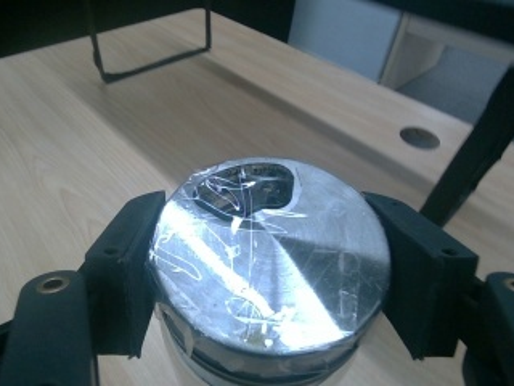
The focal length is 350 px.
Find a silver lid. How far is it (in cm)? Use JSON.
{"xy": [270, 254], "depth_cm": 8.2}
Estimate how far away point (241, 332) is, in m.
0.070
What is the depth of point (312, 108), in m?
0.504
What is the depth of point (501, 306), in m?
0.060
